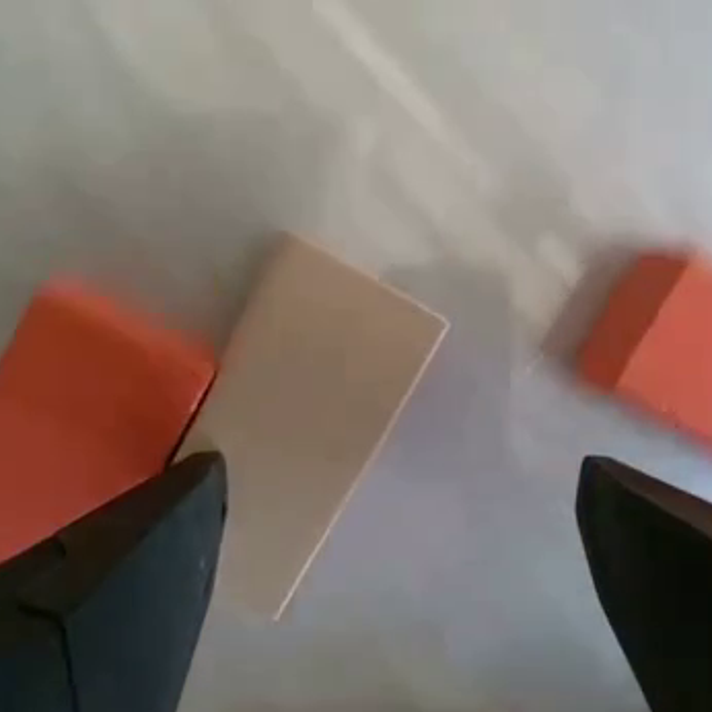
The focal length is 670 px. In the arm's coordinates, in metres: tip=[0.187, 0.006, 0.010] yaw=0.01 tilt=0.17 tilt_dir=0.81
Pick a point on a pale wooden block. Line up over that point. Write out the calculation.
Pale wooden block: pixel (311, 418)
Going straight down, the gripper lands at: (388, 445)
Gap right in the picture: about -0.016 m
Gap up in the picture: about 0.010 m
Picture right, in the arm's axes = (cos(yaw), sin(yaw)) = (cos(0.01), sin(0.01)) = (1.000, 0.010)
Picture up, in the arm's axes = (-sin(yaw), cos(yaw)) = (-0.010, 1.000)
Move = gap right * picture right + gap up * picture up = -0.016 * (1.000, 0.010) + 0.010 * (-0.010, 1.000) = (-0.016, 0.010) m
New position = tip + move = (0.187, 0.006) + (-0.016, 0.010) = (0.171, 0.016) m
Distance to move = sqrt((-0.016)^2 + 0.010^2) = 0.019 m
Lined up to begin with (within 0.02 m)? 0.019 < 0.02, so yes
